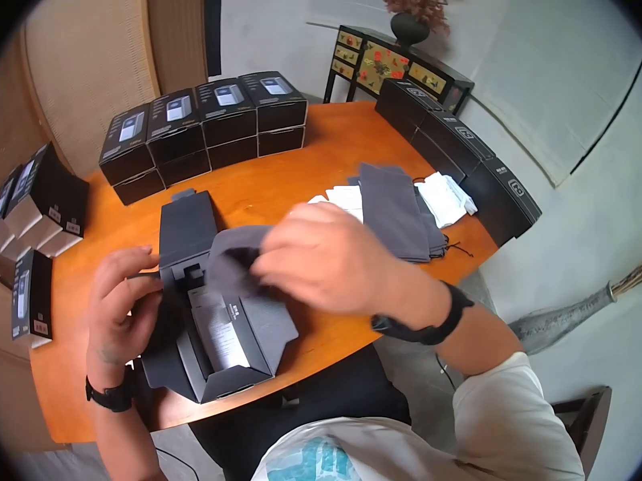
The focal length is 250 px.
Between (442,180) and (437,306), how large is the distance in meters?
0.389

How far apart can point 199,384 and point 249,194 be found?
0.330m

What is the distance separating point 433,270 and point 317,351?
0.258 meters

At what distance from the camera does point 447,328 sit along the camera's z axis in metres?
0.229

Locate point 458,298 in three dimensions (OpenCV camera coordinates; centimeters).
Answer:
(14.5, 6.1, 22.7)

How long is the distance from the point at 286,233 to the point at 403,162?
458 millimetres

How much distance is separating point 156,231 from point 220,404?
28.4 centimetres

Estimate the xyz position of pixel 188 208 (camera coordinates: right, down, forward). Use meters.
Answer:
(-0.235, -0.059, 0.392)

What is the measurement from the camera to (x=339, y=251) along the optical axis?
0.579 feet

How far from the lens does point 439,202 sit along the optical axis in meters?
0.477

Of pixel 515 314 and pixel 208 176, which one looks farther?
pixel 515 314

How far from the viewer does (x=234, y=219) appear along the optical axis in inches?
16.01

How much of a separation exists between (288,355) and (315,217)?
0.699ft

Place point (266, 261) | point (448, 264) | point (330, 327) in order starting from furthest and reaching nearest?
point (448, 264) > point (330, 327) > point (266, 261)

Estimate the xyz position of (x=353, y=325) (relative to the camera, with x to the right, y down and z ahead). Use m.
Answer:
(0.048, 0.126, 0.353)

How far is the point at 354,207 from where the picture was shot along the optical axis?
441 millimetres

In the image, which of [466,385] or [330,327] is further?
[330,327]

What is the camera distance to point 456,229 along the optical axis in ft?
1.542

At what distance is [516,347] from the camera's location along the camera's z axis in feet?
0.743

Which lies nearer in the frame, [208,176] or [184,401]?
[184,401]

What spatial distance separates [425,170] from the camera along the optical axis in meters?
0.545

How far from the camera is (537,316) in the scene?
650 millimetres

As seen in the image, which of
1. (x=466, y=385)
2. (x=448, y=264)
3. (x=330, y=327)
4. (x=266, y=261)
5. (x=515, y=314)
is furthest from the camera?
(x=515, y=314)
